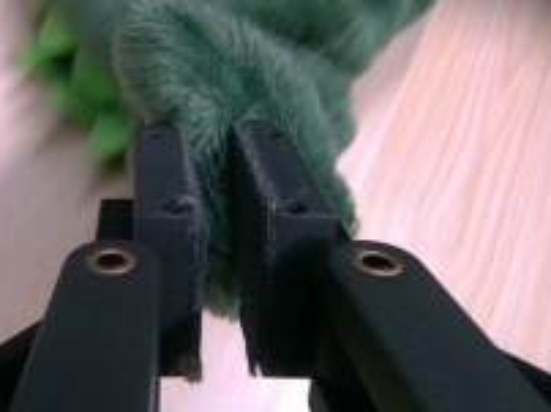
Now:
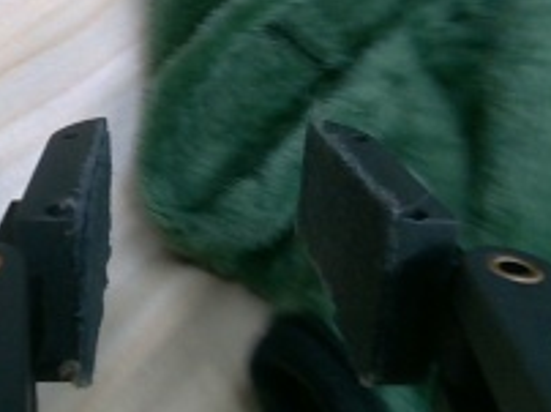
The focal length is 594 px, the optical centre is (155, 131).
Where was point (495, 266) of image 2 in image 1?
on the gripper
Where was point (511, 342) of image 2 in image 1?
on the gripper
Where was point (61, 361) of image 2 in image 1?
on the gripper
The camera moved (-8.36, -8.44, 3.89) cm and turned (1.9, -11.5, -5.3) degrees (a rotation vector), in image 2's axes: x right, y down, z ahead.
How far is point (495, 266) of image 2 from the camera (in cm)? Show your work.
In image 1: it moves with the camera, so can't triangulate
Depth by eye ~ 6.8 cm
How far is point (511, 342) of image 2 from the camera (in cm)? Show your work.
In image 1: it moves with the camera, so can't triangulate
Depth by eye ~ 5.7 cm
